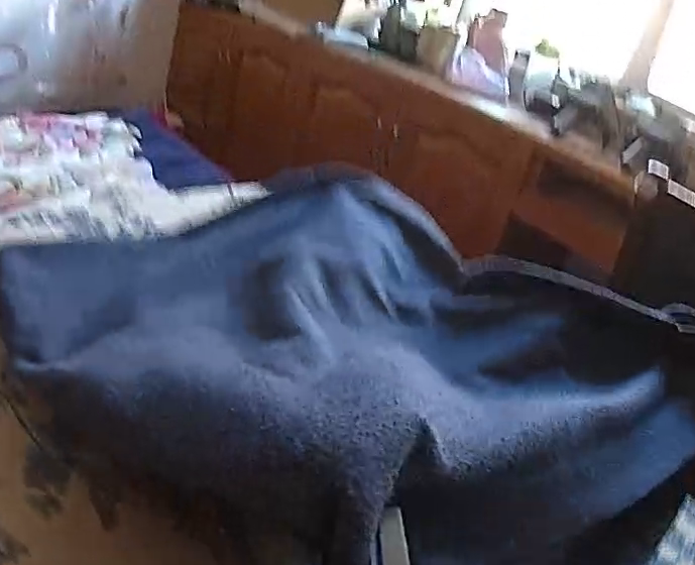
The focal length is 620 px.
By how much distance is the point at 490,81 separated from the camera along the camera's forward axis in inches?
59.48

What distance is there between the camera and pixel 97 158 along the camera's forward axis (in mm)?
1203

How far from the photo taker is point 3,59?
1.731 meters

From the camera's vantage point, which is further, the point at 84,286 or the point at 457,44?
the point at 457,44

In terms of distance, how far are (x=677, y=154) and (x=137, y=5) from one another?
179.1 cm

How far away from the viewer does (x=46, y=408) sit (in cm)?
25.2

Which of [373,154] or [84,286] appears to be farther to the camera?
[373,154]

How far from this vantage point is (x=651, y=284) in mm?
773

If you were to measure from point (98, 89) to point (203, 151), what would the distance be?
0.458 m

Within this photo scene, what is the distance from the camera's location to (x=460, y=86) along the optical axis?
1532 mm

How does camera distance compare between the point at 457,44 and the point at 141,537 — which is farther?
the point at 457,44

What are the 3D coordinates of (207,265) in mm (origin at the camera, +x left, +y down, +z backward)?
(74, -10, -322)

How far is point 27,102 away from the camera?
185.4 centimetres

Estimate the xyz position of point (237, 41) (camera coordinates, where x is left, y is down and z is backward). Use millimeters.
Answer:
(357, -801, -1922)

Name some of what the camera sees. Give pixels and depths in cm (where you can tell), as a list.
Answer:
- navy fleece garment (346, 342)
- wooden cabinet (407, 130): 150.8 cm

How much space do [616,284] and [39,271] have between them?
29.24 inches

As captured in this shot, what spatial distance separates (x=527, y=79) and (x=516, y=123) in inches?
13.02

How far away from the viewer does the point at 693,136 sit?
1325 mm
